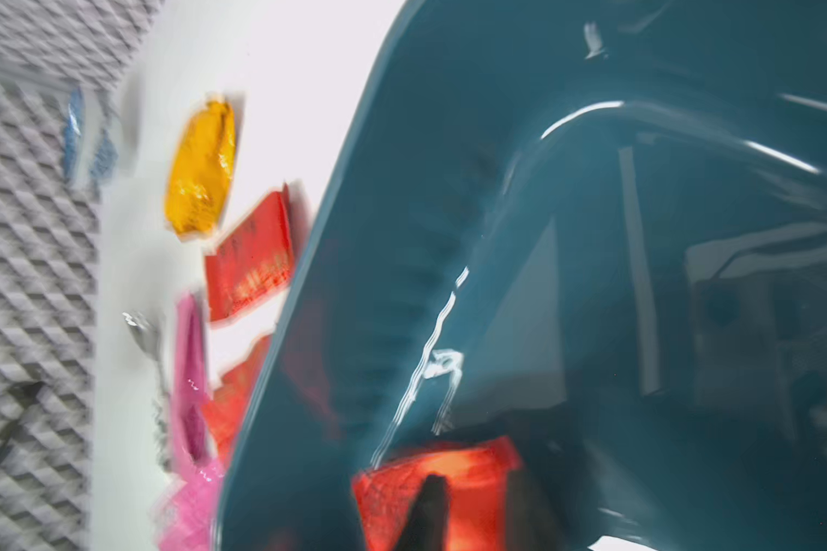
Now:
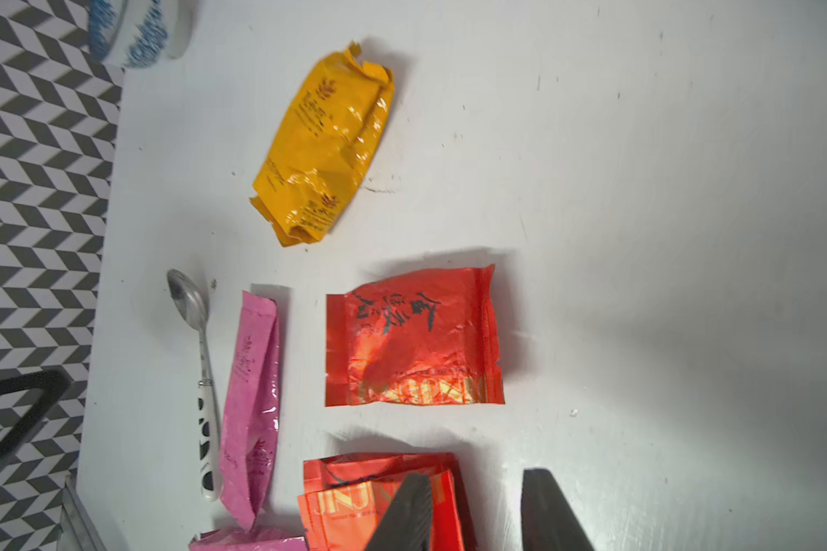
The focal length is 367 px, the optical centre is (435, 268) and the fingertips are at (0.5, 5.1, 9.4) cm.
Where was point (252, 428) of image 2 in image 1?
[185, 396]
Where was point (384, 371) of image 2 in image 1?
[236, 280]
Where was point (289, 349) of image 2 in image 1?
[205, 326]
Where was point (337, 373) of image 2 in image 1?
[216, 306]
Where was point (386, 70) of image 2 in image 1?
[225, 105]
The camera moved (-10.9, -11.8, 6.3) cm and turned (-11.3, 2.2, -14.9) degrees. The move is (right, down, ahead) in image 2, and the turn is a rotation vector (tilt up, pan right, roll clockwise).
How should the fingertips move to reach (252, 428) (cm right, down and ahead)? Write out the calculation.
Match in image 1: (185, 396)
Lens distortion: small
Without the rotation = (185, 396) rotated by (11.3, -2.2, 14.9) degrees = (157, 253)
Disparity in y = 253 − 428 = -175 px
Pixels from centre = 253 − 268 = -15 px
Depth = (focal length × move down − pixels from centre × move ahead) / disparity = (367 × (-11.8) − (-15) × 6.3) / (-175) = (-4330.6 − (-94.5)) / (-175) = -4236.1 / (-175) = 24.2 cm
Right of the camera ≈ -12.1 cm
Down from the camera ≈ 9.9 cm
From the fingertips = (right, down, depth) − fingertips = (-12.1, 9.9, 24.2) − (0.5, 5.1, 9.4) = (-12.6, 4.8, 14.8) cm
Between the fingers? no
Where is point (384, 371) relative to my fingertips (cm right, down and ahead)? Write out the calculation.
Match in image 1: (236, 280)
Lens distortion: small
Without the rotation = (236, 280) rotated by (11.3, -2.2, 14.9) degrees = (225, 151)
Disparity in y = 151 − 371 = -220 px
Pixels from centre = 151 − 268 = -117 px
Depth = (focal length × move down − pixels from centre × move ahead) / disparity = (367 × (-11.8) − (-117) × 6.3) / (-220) = (-4330.6 − (-737.1)) / (-220) = -3593.5 / (-220) = 16.3 cm
Right of the camera ≈ -2.3 cm
Down from the camera ≈ 4.3 cm
From the fingertips = (right, down, depth) − fingertips = (-2.3, 4.3, 16.3) − (0.5, 5.1, 9.4) = (-2.8, -0.8, 6.9) cm
Between the fingers? no
